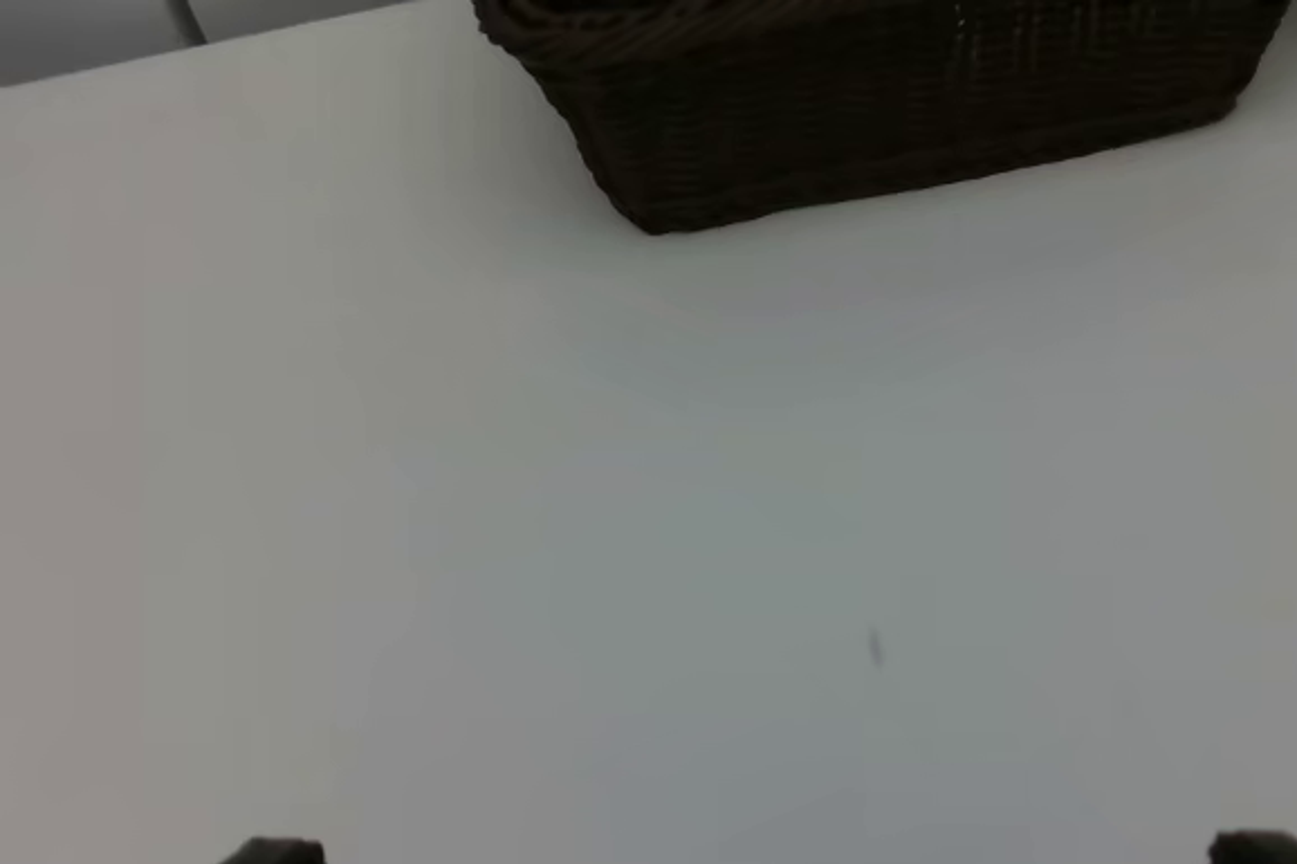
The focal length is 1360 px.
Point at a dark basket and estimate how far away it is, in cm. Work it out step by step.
Position in the image: (710, 111)
Opposite edges: (566, 116), (1219, 116)
Size in the image = 1219 - 566 = 653 px
Real size ~ 23.7 cm
Depth = focal length * real size / size in the image = 1360 * 23.7 / 653 = 49.4 cm
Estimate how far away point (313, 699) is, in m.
0.408
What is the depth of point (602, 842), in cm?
37.3
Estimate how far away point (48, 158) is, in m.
0.572
